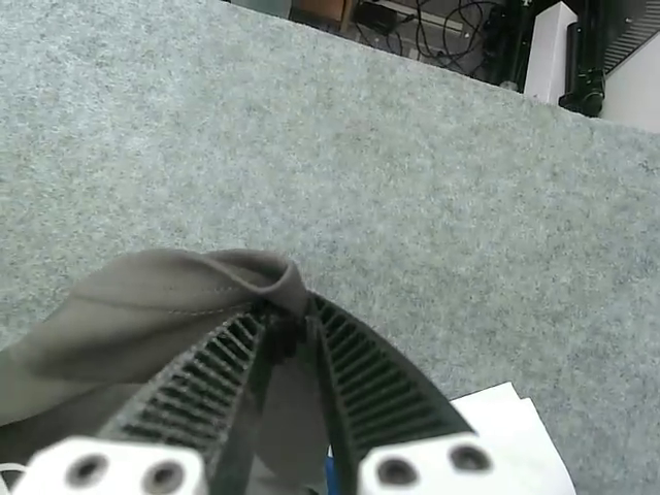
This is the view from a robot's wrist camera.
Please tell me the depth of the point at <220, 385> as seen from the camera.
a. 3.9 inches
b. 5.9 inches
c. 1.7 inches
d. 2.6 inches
a. 3.9 inches
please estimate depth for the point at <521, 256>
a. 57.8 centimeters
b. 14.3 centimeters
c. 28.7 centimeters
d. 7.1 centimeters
c. 28.7 centimeters
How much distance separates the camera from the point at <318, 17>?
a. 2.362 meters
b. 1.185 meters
b. 1.185 meters
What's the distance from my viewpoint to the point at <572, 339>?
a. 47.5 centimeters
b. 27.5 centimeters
b. 27.5 centimeters
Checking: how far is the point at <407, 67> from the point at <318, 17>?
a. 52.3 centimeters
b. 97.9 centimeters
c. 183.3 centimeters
b. 97.9 centimeters
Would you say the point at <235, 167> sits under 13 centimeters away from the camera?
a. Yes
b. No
b. No
